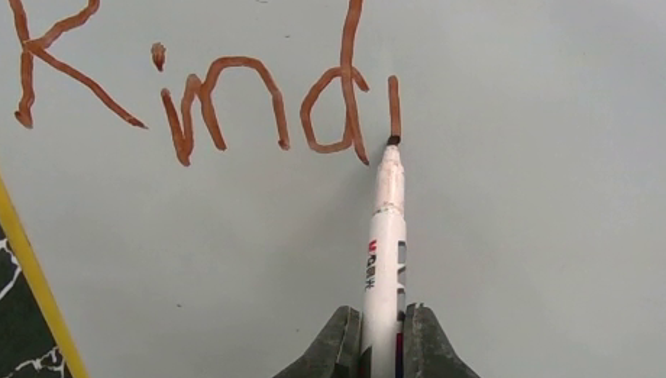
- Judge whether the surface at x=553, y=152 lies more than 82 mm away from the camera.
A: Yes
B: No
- A
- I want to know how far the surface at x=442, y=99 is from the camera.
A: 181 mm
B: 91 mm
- A
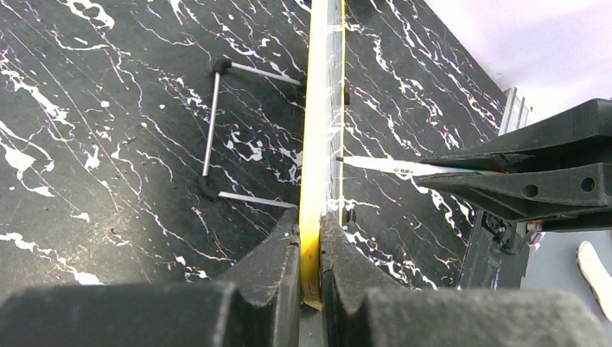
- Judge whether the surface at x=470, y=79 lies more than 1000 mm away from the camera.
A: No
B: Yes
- A
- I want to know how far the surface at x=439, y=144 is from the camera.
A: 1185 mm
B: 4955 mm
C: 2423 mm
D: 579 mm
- D
